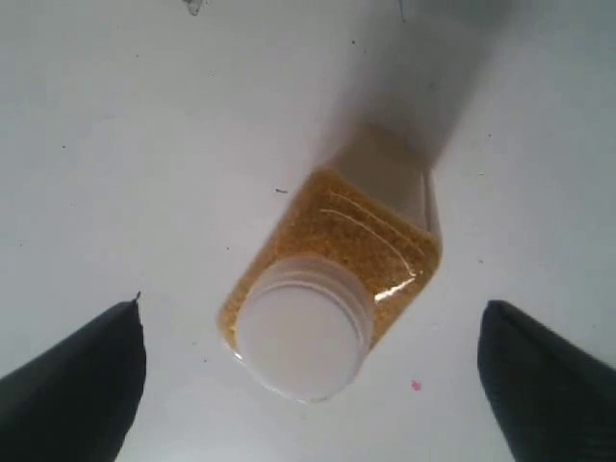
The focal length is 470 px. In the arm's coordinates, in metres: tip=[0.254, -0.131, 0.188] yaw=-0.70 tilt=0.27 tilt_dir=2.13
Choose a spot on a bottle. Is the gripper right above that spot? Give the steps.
Bottle: at (351, 252)
Going straight down, the gripper lands at: (329, 300)
Offset right in the picture ≈ 0.002 m
Offset up in the picture ≈ 0.008 m
Picture right, in the arm's axes = (cos(yaw), sin(yaw)) = (cos(-0.70), sin(-0.70)) = (0.765, -0.644)
Picture up, in the arm's axes = (-sin(yaw), cos(yaw)) = (0.644, 0.765)
Move = offset right · picture right + offset up · picture up = 0.002 · (0.765, -0.644) + 0.008 · (0.644, 0.765) = (0.007, 0.005) m
New position = tip + move = (0.254, -0.131) + (0.007, 0.005) = (0.261, -0.126) m
Length of the move = √(0.007² + 0.005²) = 0.009 m
Lined up (within 0.02 m)? 0.009 < 0.02, so yes
